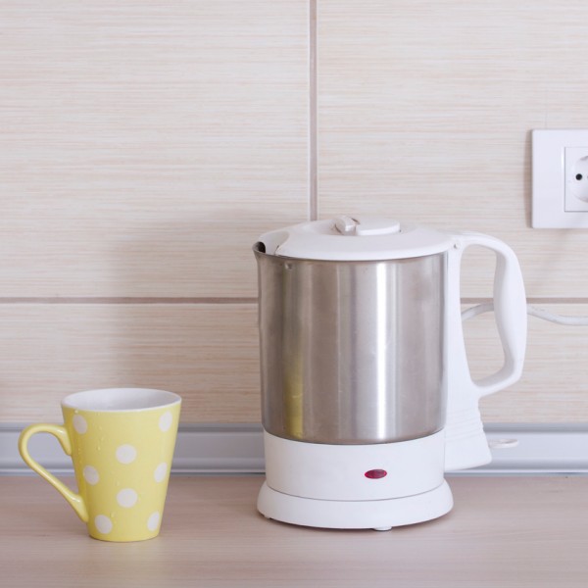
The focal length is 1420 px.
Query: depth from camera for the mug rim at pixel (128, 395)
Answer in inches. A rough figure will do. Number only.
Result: 43
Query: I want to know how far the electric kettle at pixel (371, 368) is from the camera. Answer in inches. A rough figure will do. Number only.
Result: 40
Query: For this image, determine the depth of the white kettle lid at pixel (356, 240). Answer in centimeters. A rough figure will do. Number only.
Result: 103
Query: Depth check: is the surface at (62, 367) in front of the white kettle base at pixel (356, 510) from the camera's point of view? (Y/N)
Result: N
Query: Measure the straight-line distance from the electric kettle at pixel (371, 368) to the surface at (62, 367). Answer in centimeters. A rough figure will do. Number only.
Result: 31
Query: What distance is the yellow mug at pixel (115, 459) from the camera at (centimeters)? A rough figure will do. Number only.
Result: 102
